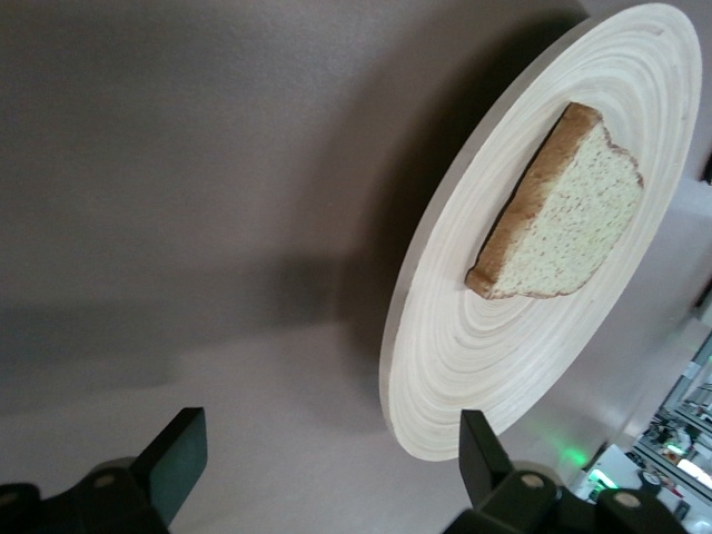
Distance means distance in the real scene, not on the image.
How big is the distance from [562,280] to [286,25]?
26.2 centimetres

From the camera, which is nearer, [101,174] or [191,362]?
[101,174]

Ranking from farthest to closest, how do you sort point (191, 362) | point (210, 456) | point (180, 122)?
point (210, 456) > point (191, 362) > point (180, 122)

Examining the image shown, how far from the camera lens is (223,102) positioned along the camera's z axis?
0.466 ft

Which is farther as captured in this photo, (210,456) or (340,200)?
(210,456)

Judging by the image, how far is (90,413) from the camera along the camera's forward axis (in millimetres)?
163

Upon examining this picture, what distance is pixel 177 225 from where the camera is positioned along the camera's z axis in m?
0.151

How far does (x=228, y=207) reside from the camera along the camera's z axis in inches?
6.32

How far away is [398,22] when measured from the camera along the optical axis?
170 mm

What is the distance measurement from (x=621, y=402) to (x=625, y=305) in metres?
0.479

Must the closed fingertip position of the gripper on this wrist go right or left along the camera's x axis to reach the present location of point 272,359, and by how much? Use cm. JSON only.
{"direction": "left", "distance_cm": 3.3}

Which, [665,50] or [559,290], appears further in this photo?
[559,290]

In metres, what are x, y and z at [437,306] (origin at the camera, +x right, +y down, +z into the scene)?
(0.045, 0.020, 0.250)

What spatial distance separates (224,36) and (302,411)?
0.189 m

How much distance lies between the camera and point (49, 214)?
125 millimetres

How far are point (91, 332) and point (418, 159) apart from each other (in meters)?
0.158

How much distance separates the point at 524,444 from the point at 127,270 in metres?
0.596

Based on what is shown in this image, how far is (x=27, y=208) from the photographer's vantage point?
0.122m

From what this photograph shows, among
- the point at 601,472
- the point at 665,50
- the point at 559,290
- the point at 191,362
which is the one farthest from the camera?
the point at 601,472

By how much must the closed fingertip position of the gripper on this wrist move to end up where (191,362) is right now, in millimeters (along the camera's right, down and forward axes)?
(-60, -24, 17)

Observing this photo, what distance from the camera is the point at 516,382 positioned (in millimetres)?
364

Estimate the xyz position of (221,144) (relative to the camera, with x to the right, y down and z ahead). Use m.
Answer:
(-0.047, -0.044, 0.148)

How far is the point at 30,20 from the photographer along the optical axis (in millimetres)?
106

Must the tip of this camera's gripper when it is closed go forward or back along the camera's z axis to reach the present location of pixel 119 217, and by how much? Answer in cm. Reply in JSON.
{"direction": "back", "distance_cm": 2.6}

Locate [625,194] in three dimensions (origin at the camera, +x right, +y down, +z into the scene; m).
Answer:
(0.188, -0.055, 0.302)

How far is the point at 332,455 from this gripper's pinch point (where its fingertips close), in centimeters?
13.8

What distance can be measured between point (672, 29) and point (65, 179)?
0.943ft
